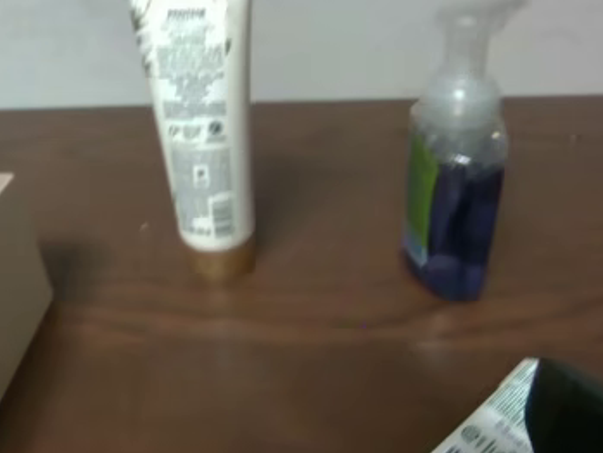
Depth order question: does the surface at <194, 286> come after the surface at <458, 52> going away from the camera? (yes/no)
=> yes
What distance is the surface at <185, 147> from the camera at? No need to be exact.
=> 316 mm
does the surface at <482, 336> sit closer to the lens than the surface at <387, 133> does
(yes/no)
=> yes
How far from the camera would you say the surface at <57, 120> is? No need to be exact.
=> 583 mm
what depth is the surface at <531, 23> at
No need to be exact.
=> 554 mm
